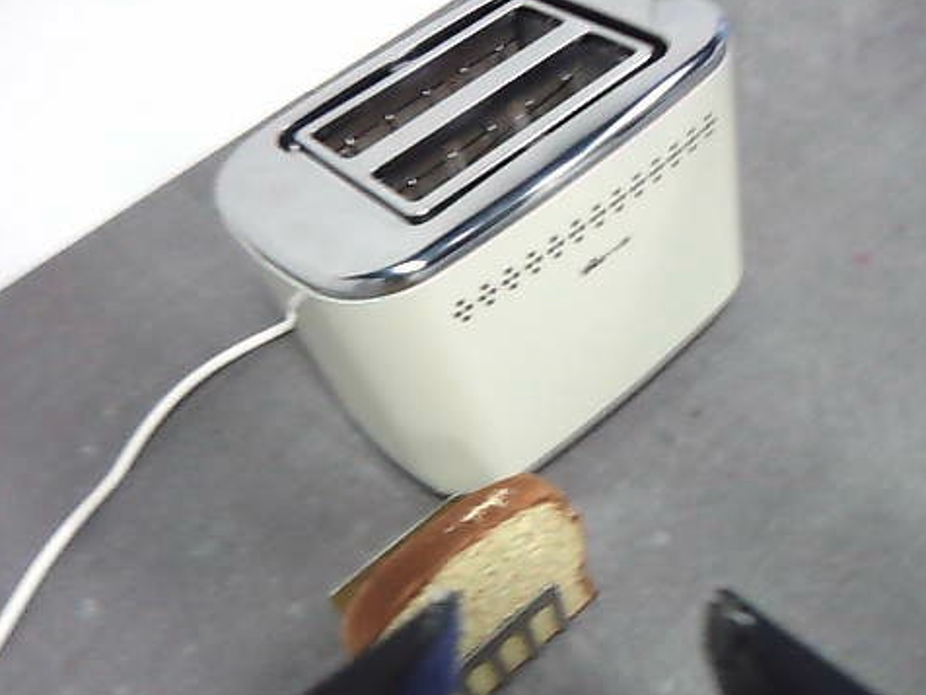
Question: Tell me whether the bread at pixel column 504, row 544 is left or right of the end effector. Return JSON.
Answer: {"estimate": "left"}

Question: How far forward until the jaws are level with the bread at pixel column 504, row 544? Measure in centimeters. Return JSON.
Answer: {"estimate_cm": 20.0}

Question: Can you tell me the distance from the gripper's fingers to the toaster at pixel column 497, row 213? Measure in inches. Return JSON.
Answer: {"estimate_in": 10.5}

